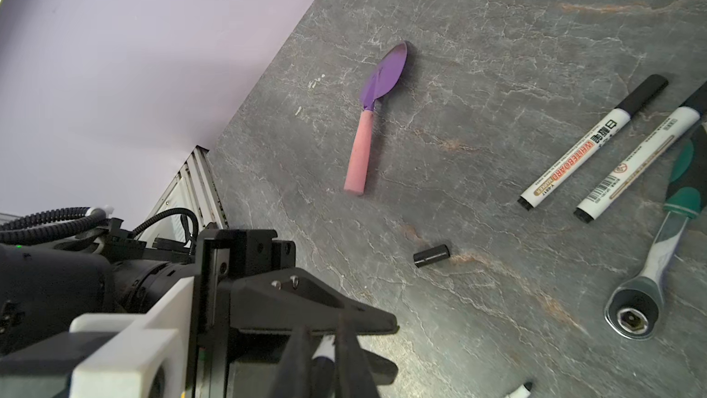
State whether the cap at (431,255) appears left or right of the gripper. Right
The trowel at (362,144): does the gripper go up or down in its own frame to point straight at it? Down
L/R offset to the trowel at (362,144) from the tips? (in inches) Right by 2.0 in
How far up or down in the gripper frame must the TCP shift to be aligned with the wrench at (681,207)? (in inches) Down by 1.2 in
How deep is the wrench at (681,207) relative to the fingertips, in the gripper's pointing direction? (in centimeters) 11.6 cm
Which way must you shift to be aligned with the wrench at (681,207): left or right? Right
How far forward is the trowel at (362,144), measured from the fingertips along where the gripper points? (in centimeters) 29.5 cm
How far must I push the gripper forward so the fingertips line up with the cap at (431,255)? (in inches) 6.9 in
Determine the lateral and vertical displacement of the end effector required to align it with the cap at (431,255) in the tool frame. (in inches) Right by 4.3 in, down by 4.9 in
